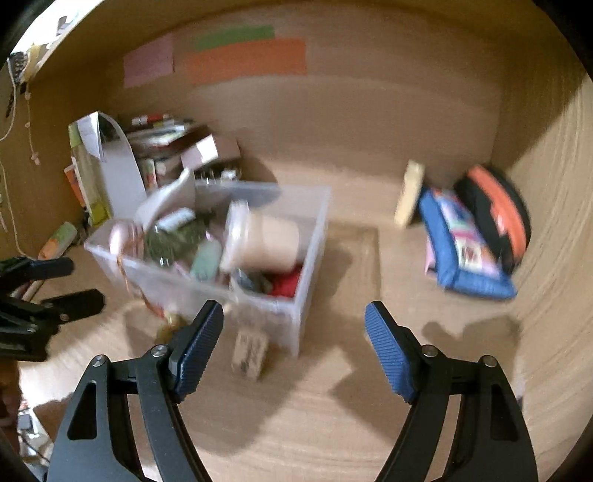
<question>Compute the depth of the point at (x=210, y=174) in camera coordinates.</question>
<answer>roughly 0.323 m</answer>
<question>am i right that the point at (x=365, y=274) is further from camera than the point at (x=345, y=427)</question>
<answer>yes</answer>
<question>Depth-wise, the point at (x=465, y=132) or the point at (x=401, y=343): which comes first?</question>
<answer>the point at (x=401, y=343)</answer>
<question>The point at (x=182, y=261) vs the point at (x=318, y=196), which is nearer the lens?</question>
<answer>the point at (x=182, y=261)</answer>
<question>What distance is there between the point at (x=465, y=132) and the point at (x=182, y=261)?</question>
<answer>roughly 0.425 m</answer>
